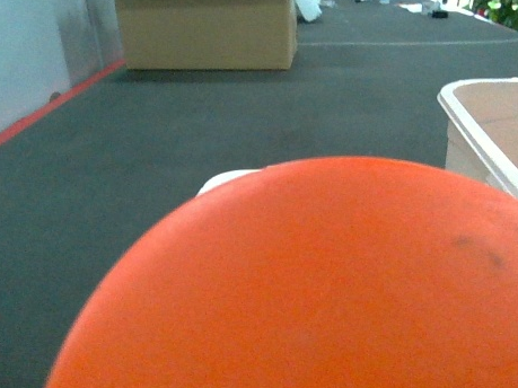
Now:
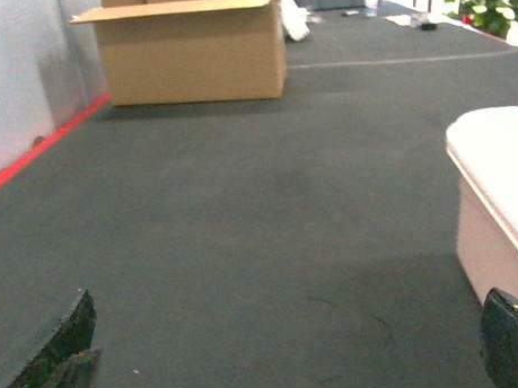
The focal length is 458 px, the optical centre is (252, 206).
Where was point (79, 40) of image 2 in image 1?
[98, 4]
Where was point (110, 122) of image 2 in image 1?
[124, 83]
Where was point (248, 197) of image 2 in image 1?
[254, 150]
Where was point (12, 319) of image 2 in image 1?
[34, 235]
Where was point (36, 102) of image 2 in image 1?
[56, 58]
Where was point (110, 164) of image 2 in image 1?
[124, 118]
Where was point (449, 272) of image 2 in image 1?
hidden
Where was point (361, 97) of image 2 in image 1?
[367, 72]
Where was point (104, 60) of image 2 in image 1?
[121, 24]
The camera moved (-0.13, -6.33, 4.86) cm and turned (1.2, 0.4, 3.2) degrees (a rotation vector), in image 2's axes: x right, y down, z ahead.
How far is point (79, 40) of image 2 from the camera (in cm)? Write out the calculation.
Same point in image 1: (98, 4)
Lens distortion: small
Corrected for the turn = (98, 4) rotated by (-1.2, -0.4, -3.2) degrees = (85, 24)
Disparity in y = 24 - 40 = -16 px
Pixels from centre = 24 - 206 = -182 px
Depth = (focal length * move down - pixels from centre * move ahead) / disparity = (458 * (-6.33) - (-182) * 4.86) / (-16) = (-2899.14 - (-884.52)) / (-16) = -2014.62 / (-16) = 125.9 cm
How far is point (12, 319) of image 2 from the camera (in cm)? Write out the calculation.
Same point in image 1: (34, 235)
Lens distortion: small
Corrected for the turn = (34, 235) rotated by (-1.2, -0.4, -3.2) degrees = (32, 257)
Disparity in y = 257 - 319 = -62 px
Pixels from centre = 257 - 206 = 51 px
Depth = (focal length * move down - pixels from centre * move ahead) / disparity = (458 * (-6.33) - 51 * 4.86) / (-62) = (-2899.14 - 247.86) / (-62) = -3147 / (-62) = 50.8 cm
